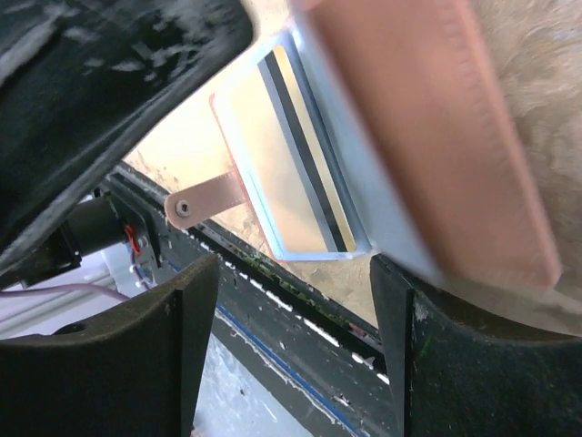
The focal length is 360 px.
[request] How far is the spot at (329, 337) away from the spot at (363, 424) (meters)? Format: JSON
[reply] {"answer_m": 0.059}
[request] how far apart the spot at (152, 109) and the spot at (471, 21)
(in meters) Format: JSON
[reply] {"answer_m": 0.086}
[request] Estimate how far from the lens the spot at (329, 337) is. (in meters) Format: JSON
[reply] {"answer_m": 0.207}
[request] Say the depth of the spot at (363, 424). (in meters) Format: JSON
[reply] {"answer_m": 0.213}
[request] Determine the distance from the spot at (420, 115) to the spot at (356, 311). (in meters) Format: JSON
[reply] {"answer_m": 0.106}
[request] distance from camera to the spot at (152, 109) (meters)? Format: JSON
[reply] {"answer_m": 0.072}
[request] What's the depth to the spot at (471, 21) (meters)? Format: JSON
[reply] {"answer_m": 0.096}
